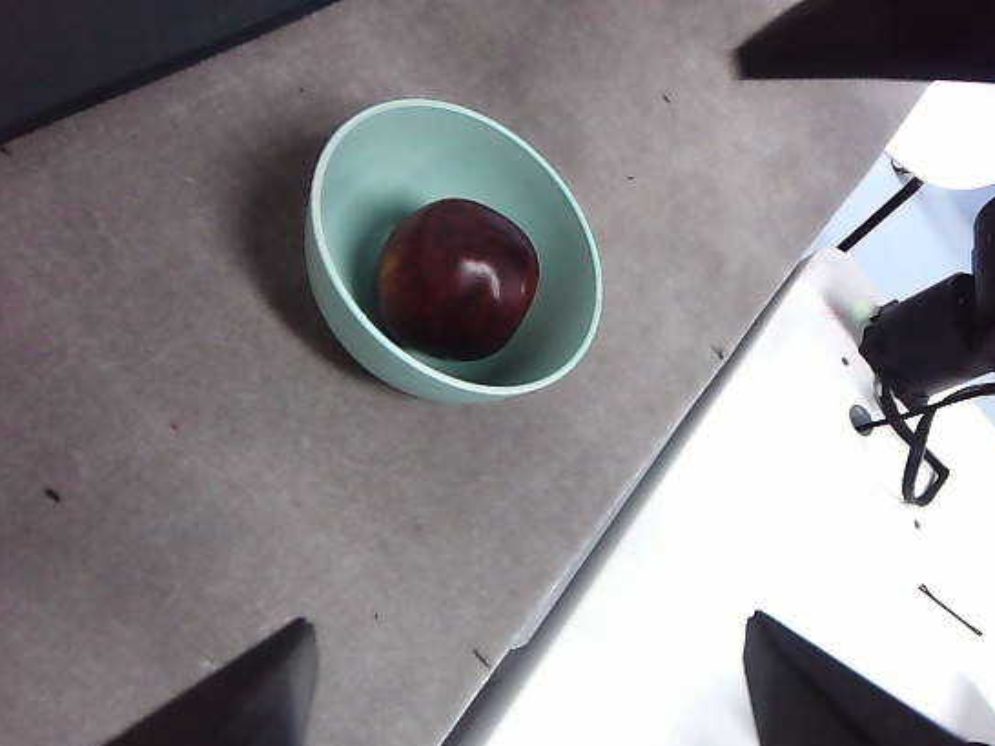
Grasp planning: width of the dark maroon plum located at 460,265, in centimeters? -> about 5.9 centimeters
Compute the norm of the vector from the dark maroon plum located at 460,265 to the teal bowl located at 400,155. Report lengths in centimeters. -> about 6.3 centimeters
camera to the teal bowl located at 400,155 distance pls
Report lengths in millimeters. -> about 330 millimeters
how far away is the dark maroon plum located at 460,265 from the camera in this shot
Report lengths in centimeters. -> about 30.1 centimeters
